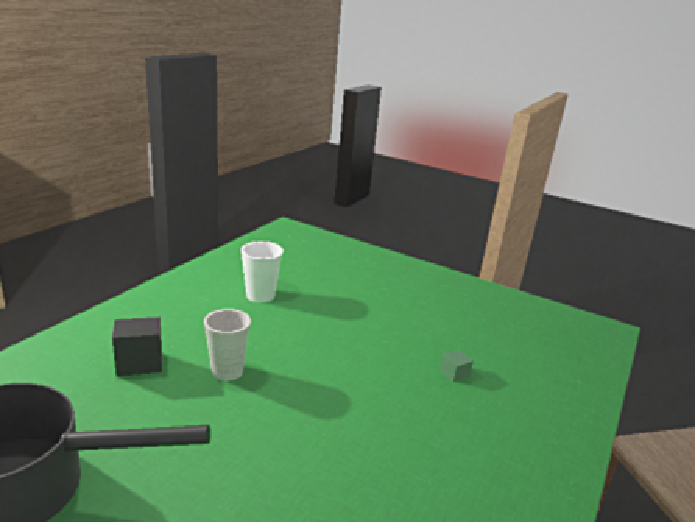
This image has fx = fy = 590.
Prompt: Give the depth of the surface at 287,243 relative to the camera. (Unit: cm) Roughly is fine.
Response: about 145 cm

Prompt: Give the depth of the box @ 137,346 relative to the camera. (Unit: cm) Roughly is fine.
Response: about 92 cm

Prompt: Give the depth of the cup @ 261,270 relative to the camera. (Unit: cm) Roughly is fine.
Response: about 114 cm

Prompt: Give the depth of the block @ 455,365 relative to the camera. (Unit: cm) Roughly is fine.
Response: about 99 cm

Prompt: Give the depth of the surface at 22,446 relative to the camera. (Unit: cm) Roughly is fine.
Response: about 78 cm

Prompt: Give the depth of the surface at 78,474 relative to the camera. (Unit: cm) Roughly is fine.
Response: about 73 cm

